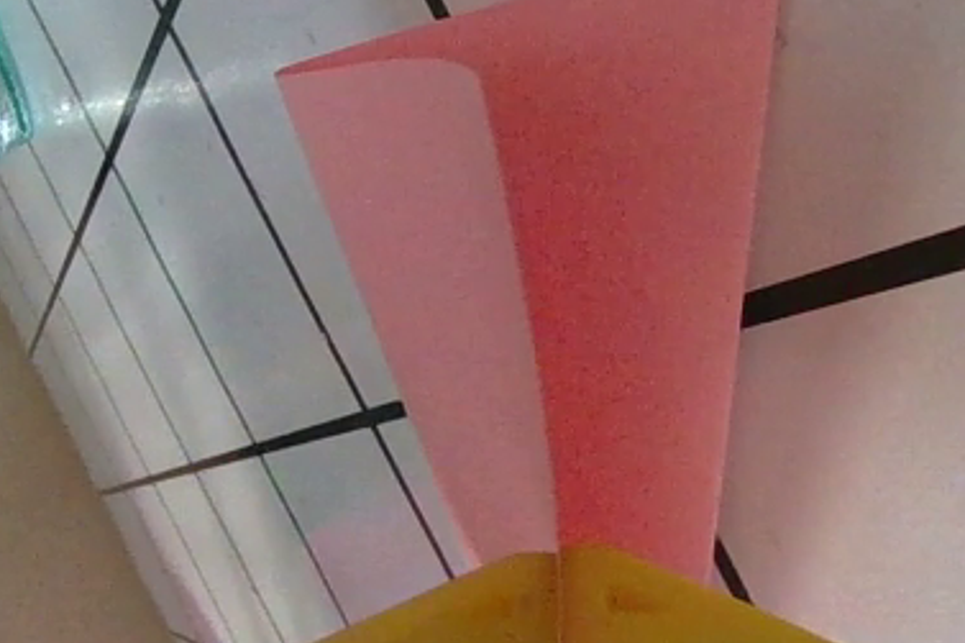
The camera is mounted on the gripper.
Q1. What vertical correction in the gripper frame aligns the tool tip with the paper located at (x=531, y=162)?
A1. 1.1 in up

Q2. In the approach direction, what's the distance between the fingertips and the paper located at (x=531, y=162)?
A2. 1.4 in

